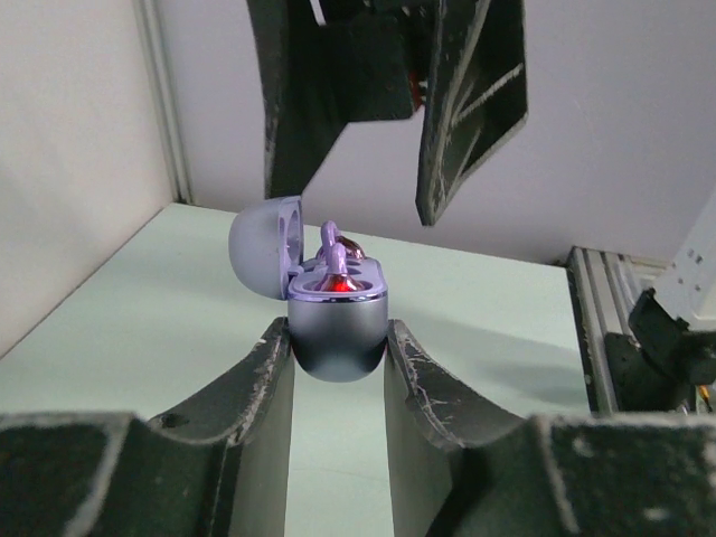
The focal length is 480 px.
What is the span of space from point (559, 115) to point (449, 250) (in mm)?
262

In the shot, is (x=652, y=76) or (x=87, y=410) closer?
(x=87, y=410)

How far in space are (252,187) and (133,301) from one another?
1.081ft

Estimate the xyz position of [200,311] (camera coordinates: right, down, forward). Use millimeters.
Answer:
(-218, 60, 663)

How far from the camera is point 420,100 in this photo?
0.233 metres

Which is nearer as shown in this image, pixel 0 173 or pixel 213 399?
pixel 213 399

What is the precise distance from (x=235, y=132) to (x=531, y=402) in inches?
25.26

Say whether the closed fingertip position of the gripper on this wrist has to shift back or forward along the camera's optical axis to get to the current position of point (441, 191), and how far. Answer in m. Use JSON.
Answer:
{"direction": "forward", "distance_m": 0.022}

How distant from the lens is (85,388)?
1.801ft

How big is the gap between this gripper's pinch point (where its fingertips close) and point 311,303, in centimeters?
3.1

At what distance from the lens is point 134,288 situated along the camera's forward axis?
69.2cm

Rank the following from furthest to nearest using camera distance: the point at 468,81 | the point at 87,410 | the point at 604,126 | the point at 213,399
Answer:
the point at 604,126 → the point at 87,410 → the point at 468,81 → the point at 213,399

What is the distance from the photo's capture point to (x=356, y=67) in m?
0.227

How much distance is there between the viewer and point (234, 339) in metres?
0.624

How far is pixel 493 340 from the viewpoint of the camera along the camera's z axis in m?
0.649

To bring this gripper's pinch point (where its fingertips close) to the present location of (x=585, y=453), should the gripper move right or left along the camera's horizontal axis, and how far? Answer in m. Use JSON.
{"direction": "right", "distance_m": 0.020}

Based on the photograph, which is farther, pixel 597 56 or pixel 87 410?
pixel 597 56

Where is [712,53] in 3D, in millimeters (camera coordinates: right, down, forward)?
(460, -280, 628)

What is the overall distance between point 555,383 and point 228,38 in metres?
0.690

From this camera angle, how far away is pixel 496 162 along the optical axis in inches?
30.45

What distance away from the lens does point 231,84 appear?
0.793 m

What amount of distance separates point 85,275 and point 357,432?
0.784 m

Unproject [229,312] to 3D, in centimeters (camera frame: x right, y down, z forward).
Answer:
(-17.8, 6.1, 66.4)

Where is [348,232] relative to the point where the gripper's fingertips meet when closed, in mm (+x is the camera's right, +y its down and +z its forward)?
(-14, -88, 757)

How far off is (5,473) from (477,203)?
83.1 cm

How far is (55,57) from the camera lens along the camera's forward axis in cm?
59.7

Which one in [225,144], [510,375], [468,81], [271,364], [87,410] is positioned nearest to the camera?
[271,364]
